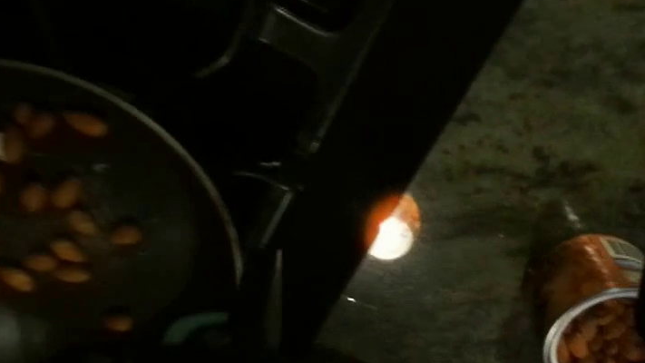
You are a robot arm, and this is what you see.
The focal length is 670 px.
Prompt: depth of pixel (45, 194)
I need it in cm. No need to be exact. Tell me briefly.
Response: About 35 cm.

Prompt: What's the depth to pixel (605, 73) in cm? No need to be exact. Answer in a sentence.
Response: The depth is 38 cm.

Prompt: How far does the camera sit from pixel (596, 359) in cm? No need to be exact. Tell me briefly.
Response: Roughly 40 cm.

Prompt: Report the depth value at pixel (318, 336). I need it in cm. No need to be exact. Tell me briefly.
Response: About 47 cm from the camera.

Prompt: Which would the camera see as farther away: pixel (38, 281) or pixel (523, 344)? Tell me briefly.
Response: Pixel (523, 344), I'd say.

Prompt: Quick one: depth of pixel (396, 326) in cm? No need to be exact. Tell me briefly.
Response: Looks like 46 cm.

